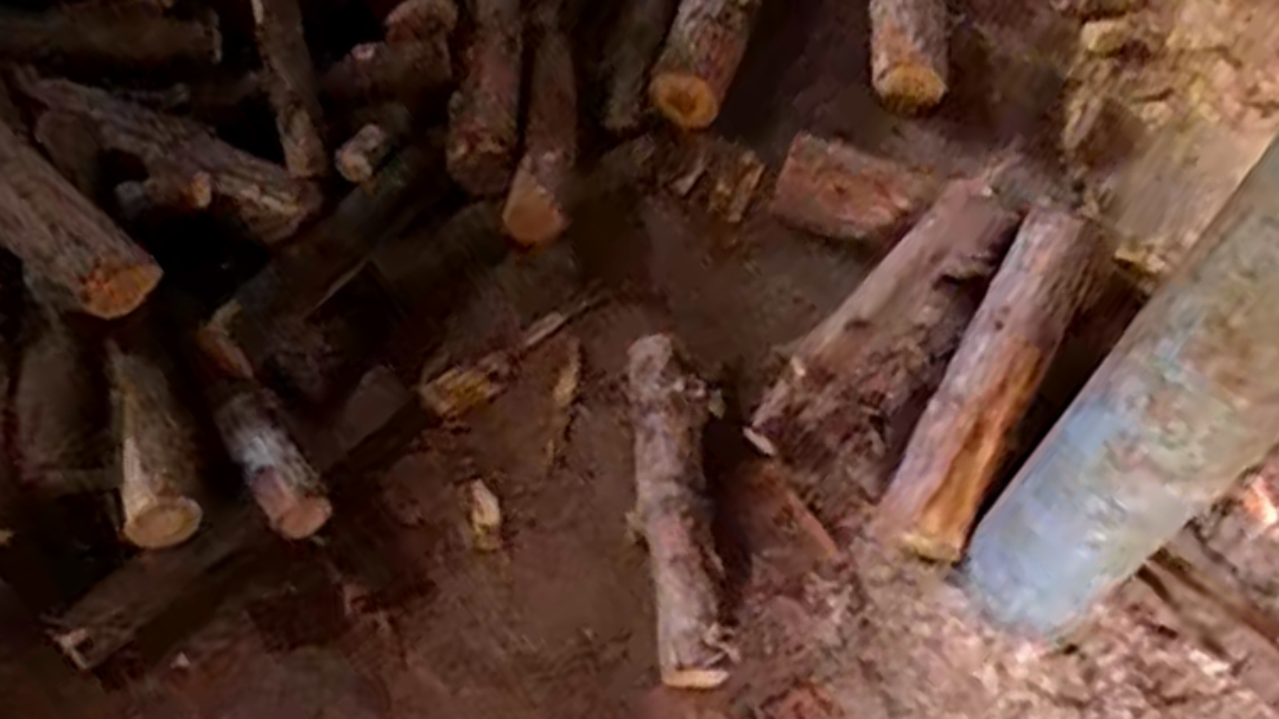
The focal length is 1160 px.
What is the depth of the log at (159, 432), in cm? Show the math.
Opposite edges: (146, 356), (165, 548)
Physical size ≈ 21.3 cm
Size in the image = √((165 − 146)² + (548 − 356)²) = 193 px
Depth = focal length × physical size ÷ size in the image = 1160 × 21.3 ÷ 193 = 128.0 cm
